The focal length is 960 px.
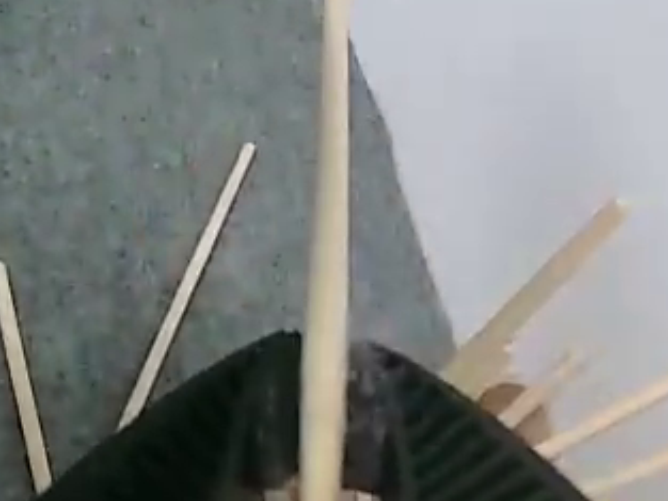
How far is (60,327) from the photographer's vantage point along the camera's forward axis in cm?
36.6

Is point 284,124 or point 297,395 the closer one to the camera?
point 297,395

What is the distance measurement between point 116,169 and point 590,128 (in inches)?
8.28

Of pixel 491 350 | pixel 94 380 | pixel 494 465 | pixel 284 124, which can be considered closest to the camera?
pixel 494 465

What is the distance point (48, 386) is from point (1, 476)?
34 millimetres

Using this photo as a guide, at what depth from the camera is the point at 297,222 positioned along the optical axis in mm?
454

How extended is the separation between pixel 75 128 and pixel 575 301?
0.236 metres

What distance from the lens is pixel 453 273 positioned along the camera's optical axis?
0.496 metres

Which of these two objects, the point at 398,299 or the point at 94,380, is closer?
the point at 94,380

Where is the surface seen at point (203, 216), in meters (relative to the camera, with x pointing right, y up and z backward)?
(-0.056, 0.015, -0.422)

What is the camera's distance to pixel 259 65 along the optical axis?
47.2 cm

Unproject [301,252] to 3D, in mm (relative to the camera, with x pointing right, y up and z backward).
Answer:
(-15, -1, -450)

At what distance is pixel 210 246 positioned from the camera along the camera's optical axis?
415 mm

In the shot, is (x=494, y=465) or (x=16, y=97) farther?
(x=16, y=97)

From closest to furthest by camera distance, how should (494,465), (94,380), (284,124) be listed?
(494,465), (94,380), (284,124)

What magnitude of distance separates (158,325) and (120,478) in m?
0.293

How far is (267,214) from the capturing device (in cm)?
44.4

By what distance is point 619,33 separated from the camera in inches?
16.36

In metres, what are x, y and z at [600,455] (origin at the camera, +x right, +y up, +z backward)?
(0.124, -0.095, -0.449)

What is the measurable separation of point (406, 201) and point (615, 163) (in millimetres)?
121

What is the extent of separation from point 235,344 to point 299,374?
0.944ft

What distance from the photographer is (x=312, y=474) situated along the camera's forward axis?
0.123 meters

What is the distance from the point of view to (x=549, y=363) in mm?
463
